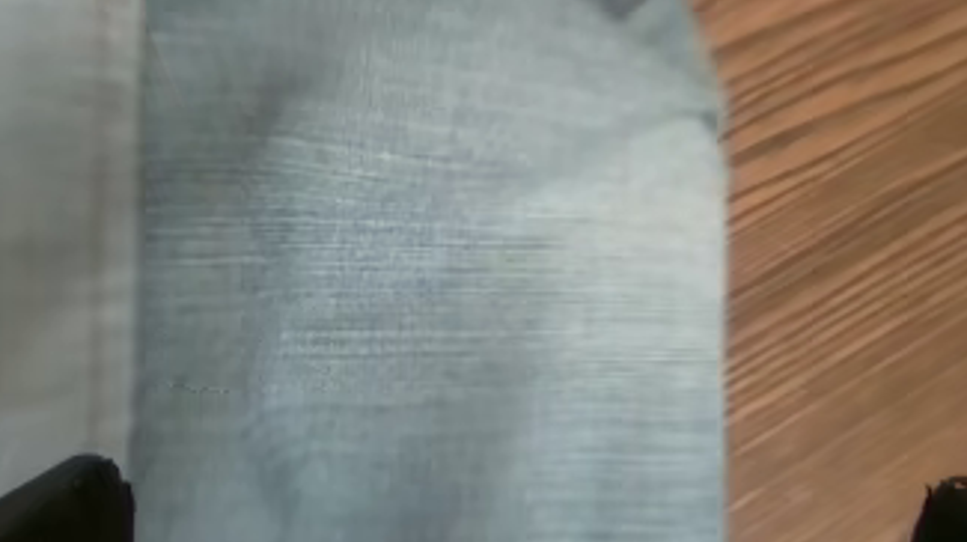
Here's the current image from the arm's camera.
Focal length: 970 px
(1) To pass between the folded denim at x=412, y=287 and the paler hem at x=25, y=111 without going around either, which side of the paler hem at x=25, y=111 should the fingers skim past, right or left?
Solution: Right
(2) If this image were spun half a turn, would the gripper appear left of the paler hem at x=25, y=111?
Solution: Yes
